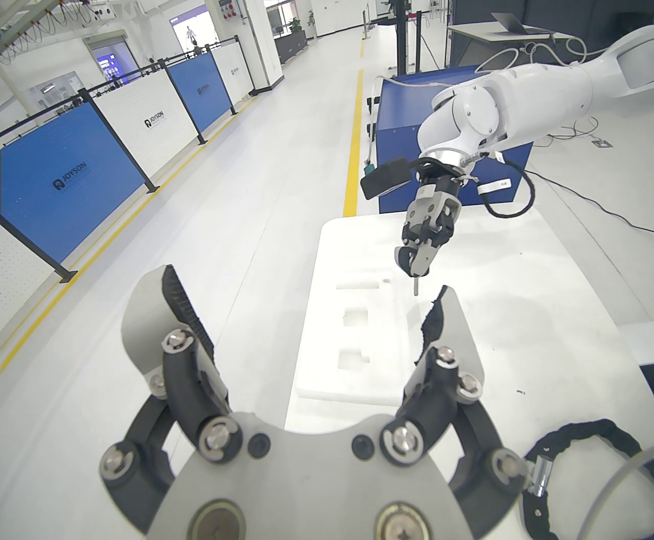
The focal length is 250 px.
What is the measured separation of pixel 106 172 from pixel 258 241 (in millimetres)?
2112

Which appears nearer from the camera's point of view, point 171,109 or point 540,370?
point 540,370

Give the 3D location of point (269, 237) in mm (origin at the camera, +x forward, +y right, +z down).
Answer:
(1819, -322, -272)

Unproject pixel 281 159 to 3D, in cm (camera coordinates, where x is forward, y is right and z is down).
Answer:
(271.3, -34.7, -128.4)

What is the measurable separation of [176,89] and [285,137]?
1865 millimetres

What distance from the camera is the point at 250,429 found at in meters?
0.062

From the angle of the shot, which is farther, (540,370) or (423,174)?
(540,370)

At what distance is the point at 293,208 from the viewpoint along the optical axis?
2.006m

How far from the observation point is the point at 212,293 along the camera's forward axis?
1559mm

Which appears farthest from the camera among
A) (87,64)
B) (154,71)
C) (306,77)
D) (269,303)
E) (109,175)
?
(306,77)

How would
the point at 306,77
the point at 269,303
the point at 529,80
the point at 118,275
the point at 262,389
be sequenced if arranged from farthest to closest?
the point at 306,77
the point at 118,275
the point at 269,303
the point at 262,389
the point at 529,80

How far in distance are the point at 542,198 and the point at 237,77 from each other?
562.5 cm

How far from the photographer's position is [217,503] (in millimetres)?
48

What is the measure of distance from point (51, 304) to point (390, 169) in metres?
2.815

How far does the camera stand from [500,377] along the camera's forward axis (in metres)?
0.393

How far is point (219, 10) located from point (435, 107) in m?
6.542

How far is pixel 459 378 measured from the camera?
79mm

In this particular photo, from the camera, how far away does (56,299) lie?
1924mm

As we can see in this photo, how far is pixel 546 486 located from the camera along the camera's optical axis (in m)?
0.285

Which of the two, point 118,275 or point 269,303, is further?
point 118,275

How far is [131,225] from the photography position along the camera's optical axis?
2486 mm

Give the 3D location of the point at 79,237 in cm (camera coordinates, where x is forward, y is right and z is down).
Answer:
(225.9, -227.4, -35.9)

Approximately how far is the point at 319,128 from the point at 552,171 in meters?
2.430
